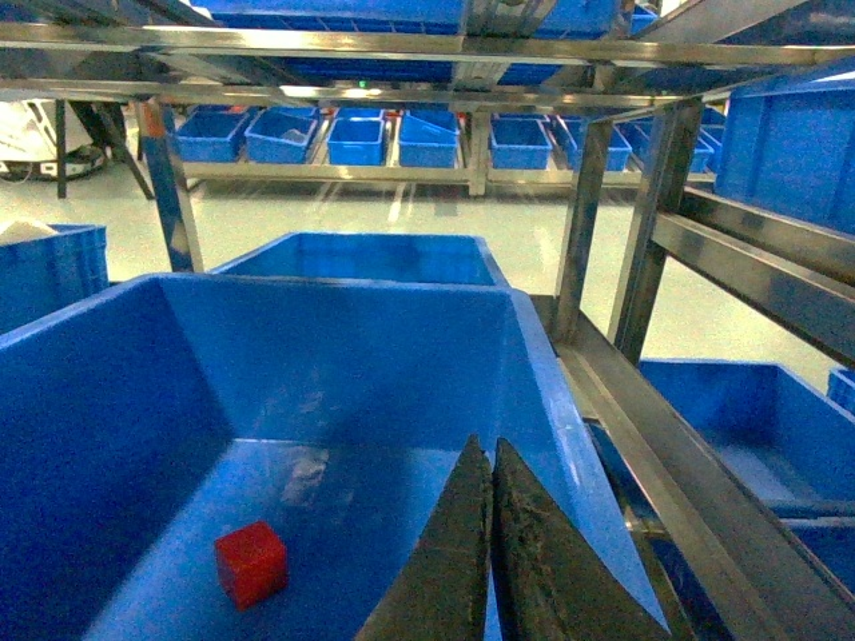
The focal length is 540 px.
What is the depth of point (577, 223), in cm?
88.2
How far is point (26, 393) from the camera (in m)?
0.351
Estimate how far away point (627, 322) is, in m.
0.913
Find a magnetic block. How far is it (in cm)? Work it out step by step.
Location: (251, 565)
Edges: (235, 530), (268, 595)
Apparent size = √((268 − 235)² + (595 − 530)²) = 73 px
Real size ≈ 5.0 cm
Distance = focal length × real size / apparent size = 540 × 5.0 / 73 = 37.0 cm
